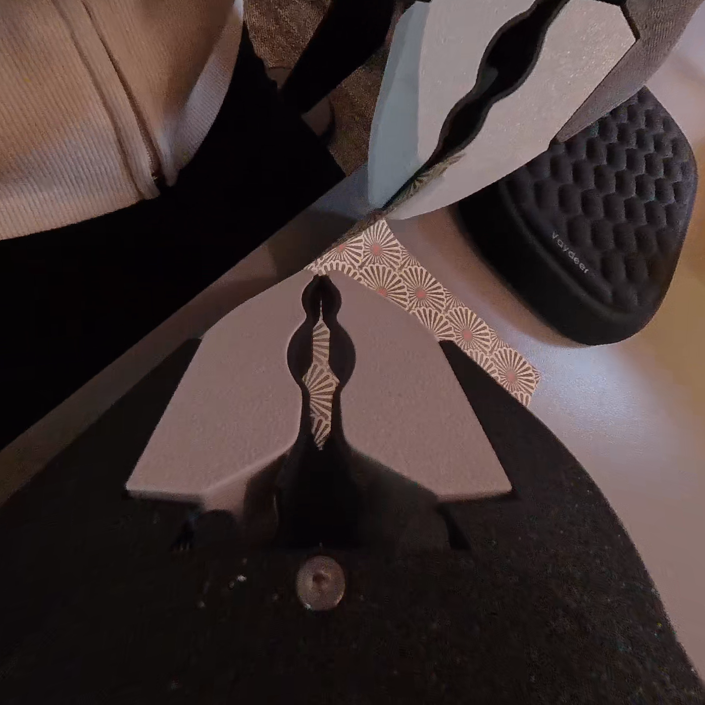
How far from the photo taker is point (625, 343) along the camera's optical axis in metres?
0.219

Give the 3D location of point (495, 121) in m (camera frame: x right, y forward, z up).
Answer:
(0.043, 0.117, 0.071)

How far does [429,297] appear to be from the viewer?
165mm

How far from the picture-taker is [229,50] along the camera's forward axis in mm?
168

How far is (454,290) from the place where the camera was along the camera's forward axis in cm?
17.4

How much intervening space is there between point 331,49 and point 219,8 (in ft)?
0.697

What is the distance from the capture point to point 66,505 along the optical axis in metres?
0.063

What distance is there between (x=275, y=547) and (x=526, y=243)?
0.495 ft

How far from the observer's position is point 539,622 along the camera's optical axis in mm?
53

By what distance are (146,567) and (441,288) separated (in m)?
0.141

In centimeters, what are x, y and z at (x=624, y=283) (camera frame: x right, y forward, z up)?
(12.5, 19.3, 3.4)

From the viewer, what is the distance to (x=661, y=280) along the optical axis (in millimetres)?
205

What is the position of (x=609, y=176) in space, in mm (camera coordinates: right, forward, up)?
(129, 202, 90)

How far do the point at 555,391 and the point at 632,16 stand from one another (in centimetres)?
13.9

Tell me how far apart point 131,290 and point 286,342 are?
0.121m

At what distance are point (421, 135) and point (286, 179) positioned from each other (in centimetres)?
10.1

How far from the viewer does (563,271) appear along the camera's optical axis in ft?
0.592

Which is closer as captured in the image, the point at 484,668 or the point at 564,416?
the point at 484,668

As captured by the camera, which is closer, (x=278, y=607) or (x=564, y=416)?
(x=278, y=607)

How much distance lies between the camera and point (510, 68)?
0.396ft
